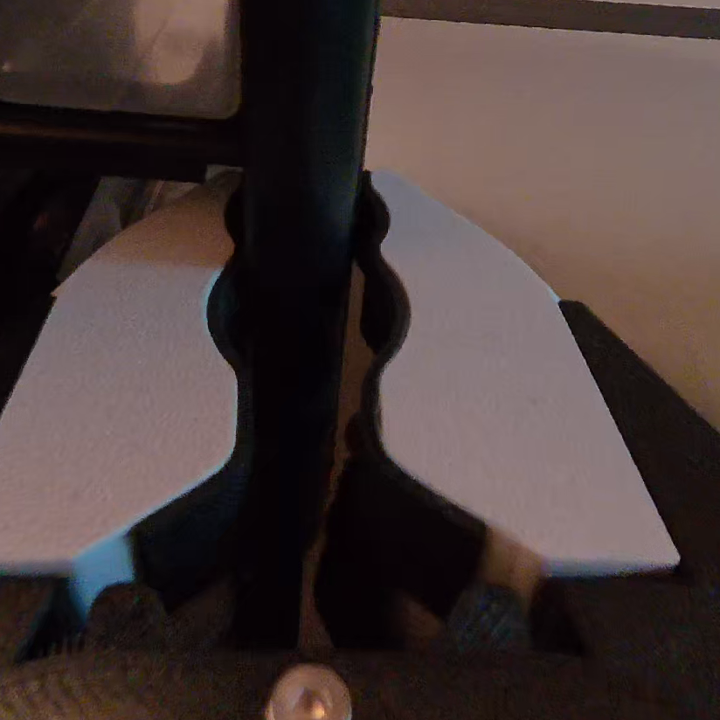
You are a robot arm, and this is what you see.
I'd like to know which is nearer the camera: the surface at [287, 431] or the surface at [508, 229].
the surface at [287, 431]
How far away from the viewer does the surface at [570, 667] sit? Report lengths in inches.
about 2.3 in
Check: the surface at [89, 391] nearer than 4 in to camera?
yep
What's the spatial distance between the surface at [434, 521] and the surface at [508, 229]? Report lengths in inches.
about 8.3 in
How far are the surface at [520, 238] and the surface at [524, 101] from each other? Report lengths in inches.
about 4.1 in
